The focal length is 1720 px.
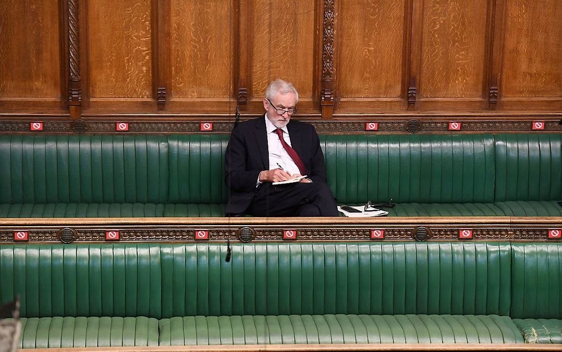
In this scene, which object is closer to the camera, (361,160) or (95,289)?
(95,289)

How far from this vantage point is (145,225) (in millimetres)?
10172

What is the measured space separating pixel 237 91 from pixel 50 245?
412cm

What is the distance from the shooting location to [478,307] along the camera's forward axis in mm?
10328

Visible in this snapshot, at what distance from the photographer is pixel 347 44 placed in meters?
14.0

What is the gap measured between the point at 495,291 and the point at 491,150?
135 inches

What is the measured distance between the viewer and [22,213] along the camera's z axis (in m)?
12.3

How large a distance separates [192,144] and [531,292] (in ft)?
12.3

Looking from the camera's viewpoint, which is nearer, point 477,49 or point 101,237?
point 101,237

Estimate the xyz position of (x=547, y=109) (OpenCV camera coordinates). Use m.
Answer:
(2.22, -0.55, 14.30)

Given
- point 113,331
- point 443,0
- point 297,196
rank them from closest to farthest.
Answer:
1. point 113,331
2. point 297,196
3. point 443,0

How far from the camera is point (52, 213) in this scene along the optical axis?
12297 mm

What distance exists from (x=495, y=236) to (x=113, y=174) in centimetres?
369

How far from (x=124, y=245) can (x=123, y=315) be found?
41cm

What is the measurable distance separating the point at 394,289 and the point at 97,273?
1775 millimetres

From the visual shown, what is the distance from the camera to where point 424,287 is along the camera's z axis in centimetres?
1027

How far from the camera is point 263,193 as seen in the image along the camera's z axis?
472 inches

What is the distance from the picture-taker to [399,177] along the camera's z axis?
1345cm

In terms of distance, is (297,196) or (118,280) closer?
(118,280)

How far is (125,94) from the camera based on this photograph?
13773 mm

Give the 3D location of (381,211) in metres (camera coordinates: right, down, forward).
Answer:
(0.73, 0.25, 12.51)

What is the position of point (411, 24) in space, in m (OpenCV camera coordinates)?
(1.06, -1.24, 13.98)

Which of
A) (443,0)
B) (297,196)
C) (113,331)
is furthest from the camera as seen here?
(443,0)
